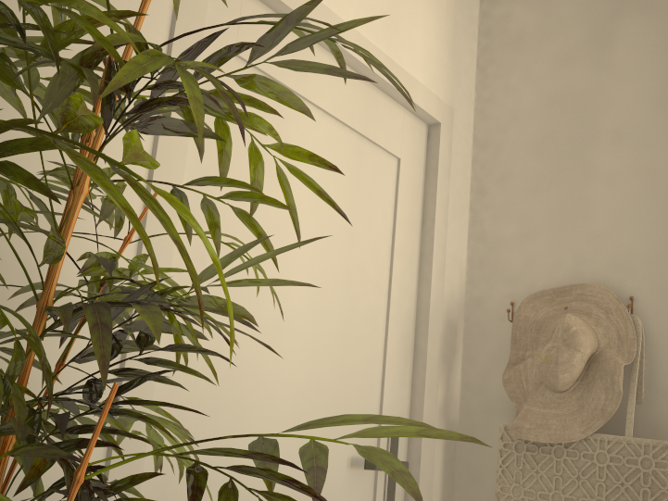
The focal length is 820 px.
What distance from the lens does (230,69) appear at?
1551 mm

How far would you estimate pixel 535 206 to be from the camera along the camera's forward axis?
6.94 ft

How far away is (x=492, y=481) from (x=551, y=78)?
3.49ft

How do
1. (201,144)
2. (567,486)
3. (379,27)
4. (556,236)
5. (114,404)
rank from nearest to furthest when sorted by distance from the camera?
(114,404), (201,144), (567,486), (379,27), (556,236)

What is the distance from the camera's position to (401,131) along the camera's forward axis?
203cm

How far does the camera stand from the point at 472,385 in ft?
6.87

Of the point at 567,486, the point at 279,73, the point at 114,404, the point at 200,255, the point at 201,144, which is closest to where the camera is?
the point at 114,404

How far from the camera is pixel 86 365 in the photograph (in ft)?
3.98

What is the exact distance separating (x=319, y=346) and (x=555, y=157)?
0.85 metres

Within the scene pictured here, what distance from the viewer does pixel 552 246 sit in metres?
2.06

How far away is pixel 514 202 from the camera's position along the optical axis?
84.8 inches

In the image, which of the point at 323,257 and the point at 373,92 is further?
the point at 373,92

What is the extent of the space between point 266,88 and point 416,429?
0.35 m

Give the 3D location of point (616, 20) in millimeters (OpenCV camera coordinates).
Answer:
(737, -600, 2107)

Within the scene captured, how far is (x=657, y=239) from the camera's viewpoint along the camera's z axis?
1901mm

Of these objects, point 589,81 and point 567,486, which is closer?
point 567,486

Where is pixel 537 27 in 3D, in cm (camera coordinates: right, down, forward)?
(56, -62, 225)

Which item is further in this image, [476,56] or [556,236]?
[476,56]

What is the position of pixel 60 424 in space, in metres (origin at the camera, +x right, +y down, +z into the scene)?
(-0.21, 0.13, 0.64)

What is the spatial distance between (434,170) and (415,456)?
714mm

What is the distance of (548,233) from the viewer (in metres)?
2.07

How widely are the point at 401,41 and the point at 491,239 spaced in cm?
57

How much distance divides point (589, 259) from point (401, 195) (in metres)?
0.49
